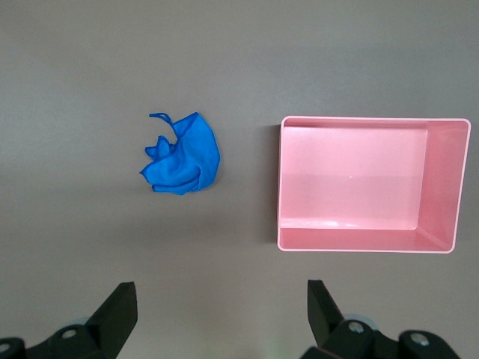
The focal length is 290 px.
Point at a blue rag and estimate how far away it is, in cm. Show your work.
Position in the image: (183, 167)
Edges: (177, 193), (186, 117)
Size in the image = √((186 − 177)² + (193 − 117)²) = 77 px
Actual size ≈ 15.7 cm
Depth = focal length × actual size / size in the image = 290 × 15.7 / 77 = 59.1 cm
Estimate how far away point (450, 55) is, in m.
0.56
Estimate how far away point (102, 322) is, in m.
0.11
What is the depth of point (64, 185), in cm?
62.0
